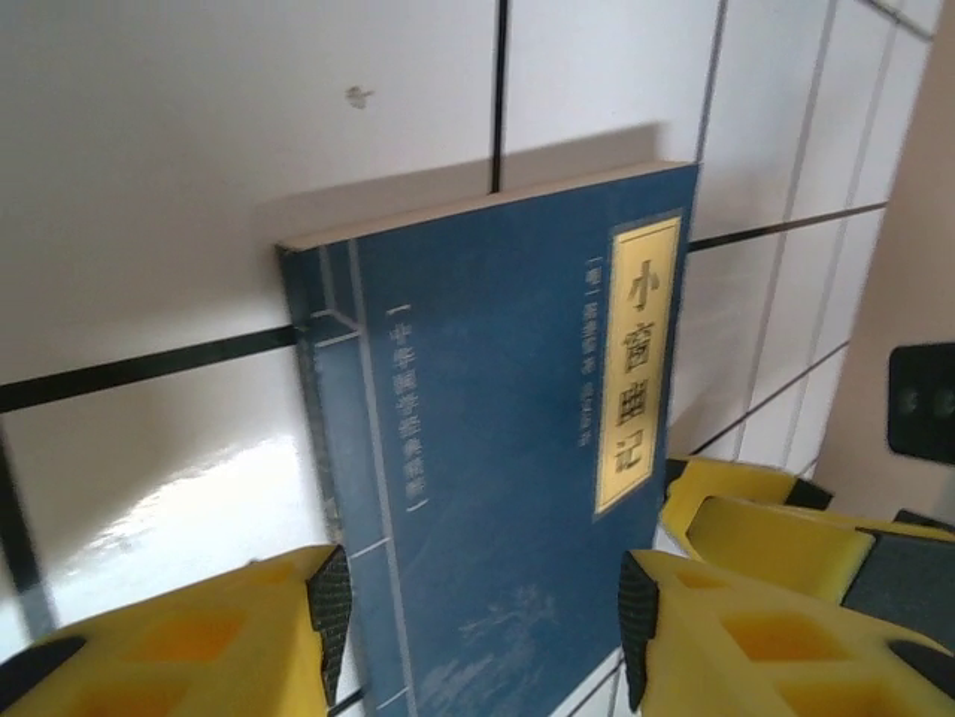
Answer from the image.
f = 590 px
The displacement from the fingertips to the dark blue book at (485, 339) in the end-effector frame is 0 cm right, 2 cm up and 5 cm forward.
You point straight at the yellow title label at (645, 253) after moving 5 cm right and 3 cm up.
In the gripper's forward direction, the gap from the tips to the yellow title label measures 9 cm.
